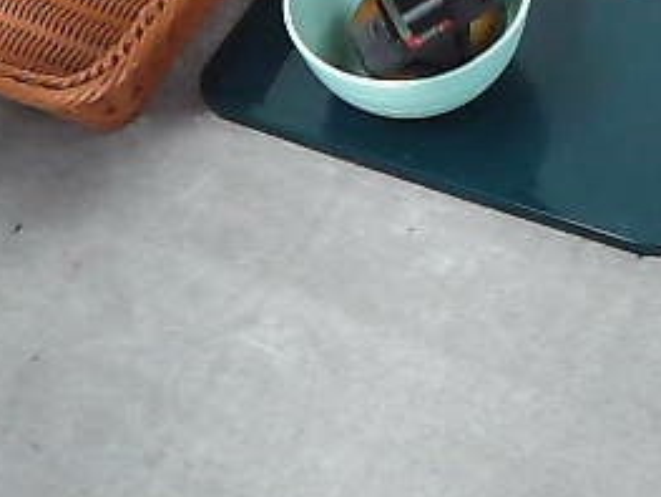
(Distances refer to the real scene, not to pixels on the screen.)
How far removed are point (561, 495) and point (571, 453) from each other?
18mm

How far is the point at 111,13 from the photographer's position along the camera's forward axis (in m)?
0.632

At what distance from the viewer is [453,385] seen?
47.9 centimetres

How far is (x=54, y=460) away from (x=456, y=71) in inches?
9.51

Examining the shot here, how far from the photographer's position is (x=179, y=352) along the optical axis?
0.513 m

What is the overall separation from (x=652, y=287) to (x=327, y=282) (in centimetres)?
14.3

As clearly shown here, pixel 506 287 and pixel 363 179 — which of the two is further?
pixel 363 179

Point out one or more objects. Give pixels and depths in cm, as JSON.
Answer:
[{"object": "desk", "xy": [297, 417], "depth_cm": 48.5}]

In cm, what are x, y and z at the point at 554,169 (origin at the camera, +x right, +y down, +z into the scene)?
(10.4, -3.7, 52.4)

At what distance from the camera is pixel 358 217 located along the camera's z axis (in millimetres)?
535

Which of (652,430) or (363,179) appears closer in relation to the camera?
(652,430)

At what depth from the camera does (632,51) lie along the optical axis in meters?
0.554

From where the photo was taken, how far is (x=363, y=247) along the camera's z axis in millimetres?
525

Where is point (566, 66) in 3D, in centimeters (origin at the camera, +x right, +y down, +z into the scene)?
(11.8, -9.1, 55.7)

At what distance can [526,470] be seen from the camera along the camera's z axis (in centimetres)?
45.4

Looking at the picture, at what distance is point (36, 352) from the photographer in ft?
1.733
